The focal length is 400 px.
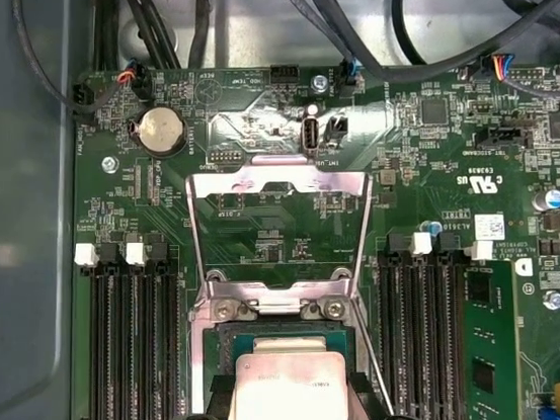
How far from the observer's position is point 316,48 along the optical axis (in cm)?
20.1

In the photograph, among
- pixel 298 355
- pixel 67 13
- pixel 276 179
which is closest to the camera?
pixel 276 179

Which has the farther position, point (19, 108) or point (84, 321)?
point (84, 321)

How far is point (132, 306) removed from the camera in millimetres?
168

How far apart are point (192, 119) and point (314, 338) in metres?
0.11

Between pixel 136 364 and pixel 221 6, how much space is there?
17.5 cm

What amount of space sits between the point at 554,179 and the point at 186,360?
0.18m

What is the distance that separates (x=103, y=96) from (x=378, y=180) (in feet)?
0.40

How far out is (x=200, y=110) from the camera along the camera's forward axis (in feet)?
0.60

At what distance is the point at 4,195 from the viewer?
133 millimetres

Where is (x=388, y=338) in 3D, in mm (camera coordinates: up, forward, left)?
(-55, 170, -46)

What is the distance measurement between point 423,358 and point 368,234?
57 mm

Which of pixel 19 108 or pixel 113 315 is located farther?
pixel 113 315

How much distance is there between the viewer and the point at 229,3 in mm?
203

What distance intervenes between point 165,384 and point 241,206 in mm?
83

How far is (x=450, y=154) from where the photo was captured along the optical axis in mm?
183

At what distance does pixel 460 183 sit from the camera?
0.596ft

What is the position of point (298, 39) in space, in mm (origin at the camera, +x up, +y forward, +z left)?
(84, 202, -9)

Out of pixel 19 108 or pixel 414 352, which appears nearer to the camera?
pixel 19 108

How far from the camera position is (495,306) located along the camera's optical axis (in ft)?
0.49

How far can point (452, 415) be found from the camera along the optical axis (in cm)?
16.6

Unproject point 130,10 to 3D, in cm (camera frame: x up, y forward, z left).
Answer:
(10.0, 20.2, 7.5)

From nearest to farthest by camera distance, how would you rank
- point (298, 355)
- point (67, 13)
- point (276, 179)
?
point (276, 179) < point (298, 355) < point (67, 13)
